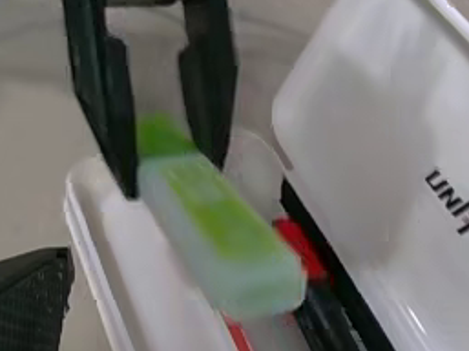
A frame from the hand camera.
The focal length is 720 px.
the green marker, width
25 millimetres
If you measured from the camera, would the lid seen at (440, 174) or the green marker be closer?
the green marker
